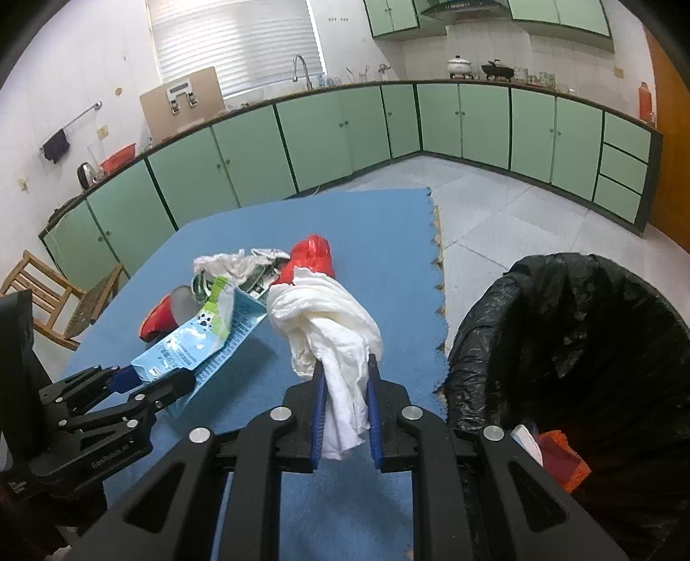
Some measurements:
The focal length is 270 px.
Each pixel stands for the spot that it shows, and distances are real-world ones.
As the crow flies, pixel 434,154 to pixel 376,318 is 8.4 feet.
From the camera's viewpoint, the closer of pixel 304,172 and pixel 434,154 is pixel 304,172.
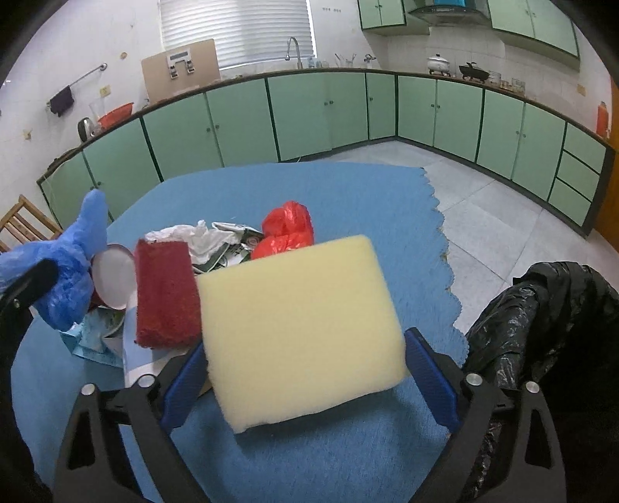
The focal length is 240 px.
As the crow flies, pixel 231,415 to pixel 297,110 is 6.2 feet.
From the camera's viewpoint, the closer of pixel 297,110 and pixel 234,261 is pixel 234,261.
